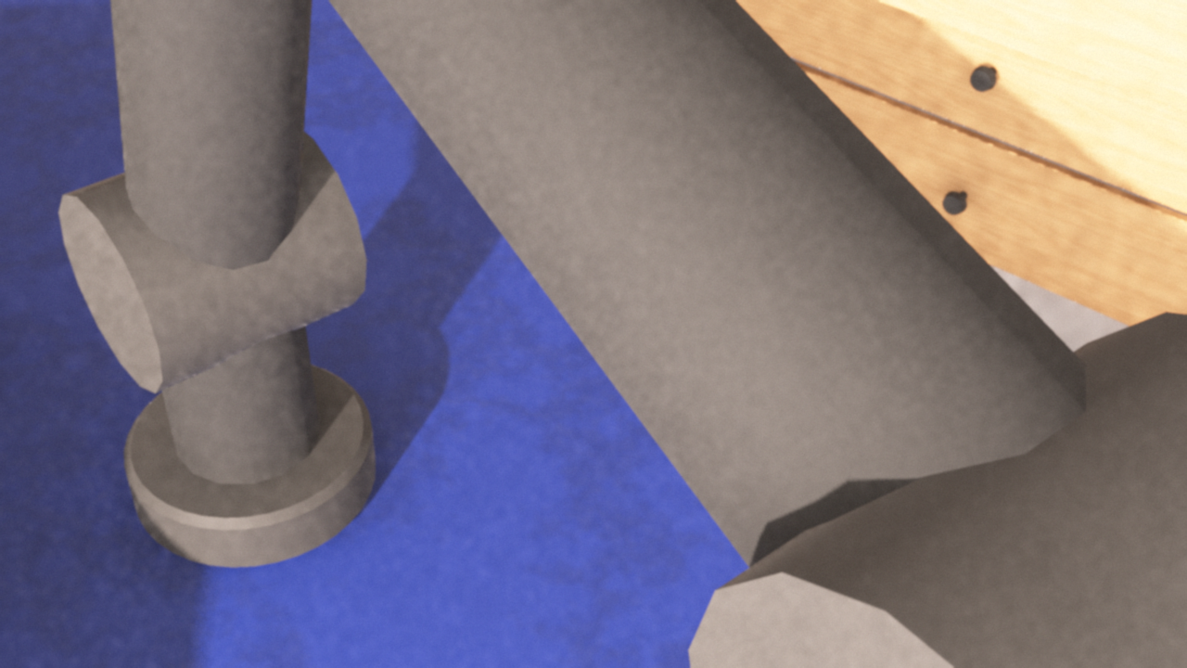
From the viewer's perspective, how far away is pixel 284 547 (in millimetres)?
695

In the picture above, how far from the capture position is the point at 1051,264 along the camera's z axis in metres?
1.572

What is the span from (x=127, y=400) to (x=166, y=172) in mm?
268

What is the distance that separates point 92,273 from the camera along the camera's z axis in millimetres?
632

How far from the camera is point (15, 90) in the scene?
1.034 m

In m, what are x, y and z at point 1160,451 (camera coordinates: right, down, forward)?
(0.090, 0.019, 0.225)

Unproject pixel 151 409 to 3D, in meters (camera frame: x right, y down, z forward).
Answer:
(-0.227, 0.039, 0.734)

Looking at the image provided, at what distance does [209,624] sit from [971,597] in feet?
1.761

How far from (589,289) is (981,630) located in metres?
0.111

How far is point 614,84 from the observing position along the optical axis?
0.914 feet

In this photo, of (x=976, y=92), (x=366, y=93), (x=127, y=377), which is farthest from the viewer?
(x=976, y=92)

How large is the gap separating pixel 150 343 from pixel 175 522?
0.119 m

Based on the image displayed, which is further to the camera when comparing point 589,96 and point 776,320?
point 589,96

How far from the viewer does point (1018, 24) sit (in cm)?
134.7

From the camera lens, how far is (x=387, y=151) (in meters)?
0.985

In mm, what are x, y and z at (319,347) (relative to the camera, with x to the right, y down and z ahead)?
(-159, 8, 827)

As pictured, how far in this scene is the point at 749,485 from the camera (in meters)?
0.254

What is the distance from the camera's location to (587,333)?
29.0 centimetres

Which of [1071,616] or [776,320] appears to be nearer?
[1071,616]

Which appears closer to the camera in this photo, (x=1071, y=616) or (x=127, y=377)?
(x=1071, y=616)

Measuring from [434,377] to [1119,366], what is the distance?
588 millimetres

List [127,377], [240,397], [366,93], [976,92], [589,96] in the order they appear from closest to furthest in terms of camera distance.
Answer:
[589,96] < [240,397] < [127,377] < [366,93] < [976,92]

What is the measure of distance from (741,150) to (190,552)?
50.3 centimetres
